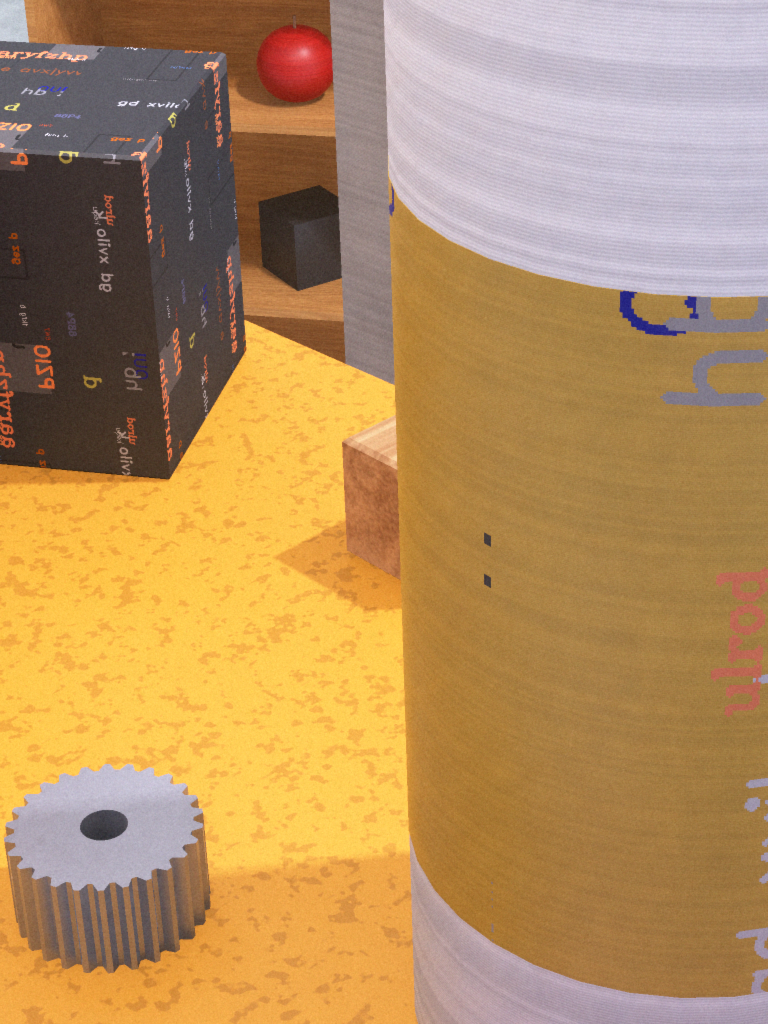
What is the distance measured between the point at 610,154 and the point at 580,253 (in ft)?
0.046

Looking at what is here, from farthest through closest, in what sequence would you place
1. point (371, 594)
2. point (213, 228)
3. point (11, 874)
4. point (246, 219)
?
1. point (246, 219)
2. point (213, 228)
3. point (371, 594)
4. point (11, 874)

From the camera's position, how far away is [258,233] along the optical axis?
1.961 metres

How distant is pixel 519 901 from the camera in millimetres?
340

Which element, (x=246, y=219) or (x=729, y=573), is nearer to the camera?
(x=729, y=573)

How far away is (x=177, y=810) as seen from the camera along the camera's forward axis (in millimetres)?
411

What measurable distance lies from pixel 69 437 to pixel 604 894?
0.835 ft

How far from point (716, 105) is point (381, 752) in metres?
0.217

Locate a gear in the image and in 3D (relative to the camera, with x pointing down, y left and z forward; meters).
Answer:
(108, 867), at (0.062, 0.048, 0.398)

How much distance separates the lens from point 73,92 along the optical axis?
541 mm

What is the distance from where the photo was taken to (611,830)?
12.75 inches

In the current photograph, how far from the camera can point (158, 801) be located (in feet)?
1.358

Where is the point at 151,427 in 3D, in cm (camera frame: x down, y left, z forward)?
(-2.0, 5.5, 54.2)

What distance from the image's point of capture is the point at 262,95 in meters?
1.805

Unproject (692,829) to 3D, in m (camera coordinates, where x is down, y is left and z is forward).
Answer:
(0.045, -0.043, 0.320)

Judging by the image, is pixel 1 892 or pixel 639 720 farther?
pixel 1 892

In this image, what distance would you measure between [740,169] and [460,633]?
0.283ft

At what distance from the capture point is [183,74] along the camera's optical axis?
54.9 centimetres
